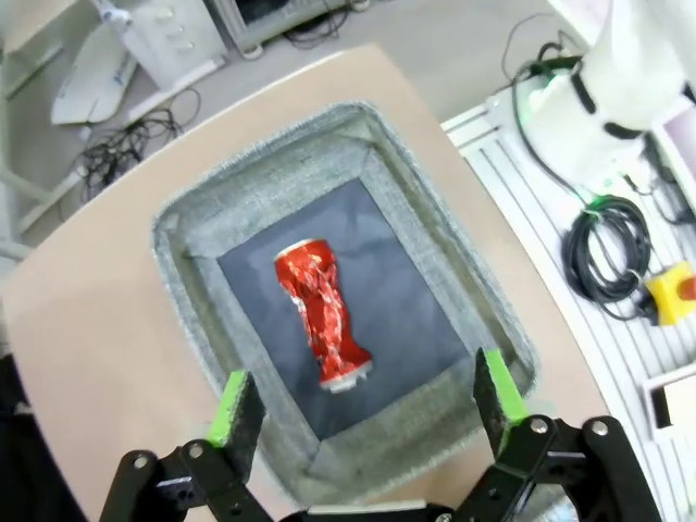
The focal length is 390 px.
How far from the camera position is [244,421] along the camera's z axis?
12.1 cm

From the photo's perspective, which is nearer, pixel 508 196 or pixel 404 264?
pixel 404 264

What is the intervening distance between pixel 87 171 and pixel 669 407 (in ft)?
6.406

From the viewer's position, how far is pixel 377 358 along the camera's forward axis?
35.2 cm

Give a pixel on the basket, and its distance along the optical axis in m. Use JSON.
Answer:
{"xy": [194, 223], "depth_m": 0.352}

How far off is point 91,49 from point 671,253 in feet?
7.497

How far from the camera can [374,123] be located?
31.9 centimetres

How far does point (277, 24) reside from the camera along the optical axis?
4.291 feet

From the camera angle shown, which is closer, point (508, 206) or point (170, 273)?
point (170, 273)

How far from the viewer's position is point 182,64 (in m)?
1.341

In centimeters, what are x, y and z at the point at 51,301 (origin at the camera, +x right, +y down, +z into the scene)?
(-35.9, 4.2, 38.2)

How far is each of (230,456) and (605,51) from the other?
0.444 metres

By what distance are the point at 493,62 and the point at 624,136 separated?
120.7 centimetres

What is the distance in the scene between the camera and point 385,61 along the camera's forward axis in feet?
1.343

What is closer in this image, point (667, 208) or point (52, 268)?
point (52, 268)

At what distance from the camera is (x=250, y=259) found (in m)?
0.370

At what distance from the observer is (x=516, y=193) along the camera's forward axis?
20.31 inches

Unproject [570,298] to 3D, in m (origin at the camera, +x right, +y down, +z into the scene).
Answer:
(0.308, 0.044, 0.487)
